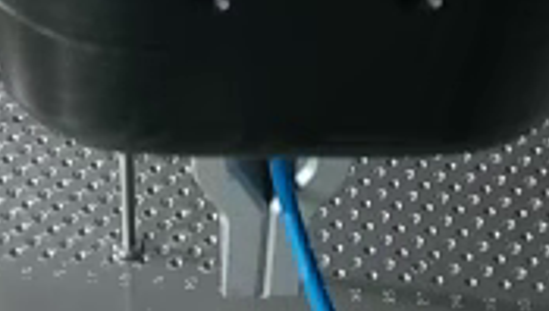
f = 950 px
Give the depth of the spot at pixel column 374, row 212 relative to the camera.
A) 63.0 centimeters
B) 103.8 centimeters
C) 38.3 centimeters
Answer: A)
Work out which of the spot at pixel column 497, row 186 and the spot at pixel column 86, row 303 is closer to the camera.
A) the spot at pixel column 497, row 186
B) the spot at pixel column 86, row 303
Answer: B)
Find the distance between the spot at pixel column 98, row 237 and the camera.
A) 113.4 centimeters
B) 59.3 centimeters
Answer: B)
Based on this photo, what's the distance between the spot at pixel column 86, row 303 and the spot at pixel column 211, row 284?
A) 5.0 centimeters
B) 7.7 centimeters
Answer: B)
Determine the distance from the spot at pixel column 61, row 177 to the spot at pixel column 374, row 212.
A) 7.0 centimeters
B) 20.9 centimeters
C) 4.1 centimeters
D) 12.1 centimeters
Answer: B)
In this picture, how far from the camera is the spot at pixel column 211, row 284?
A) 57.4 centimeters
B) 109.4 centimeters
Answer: A)
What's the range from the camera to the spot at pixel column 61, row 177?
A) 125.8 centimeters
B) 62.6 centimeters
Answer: B)
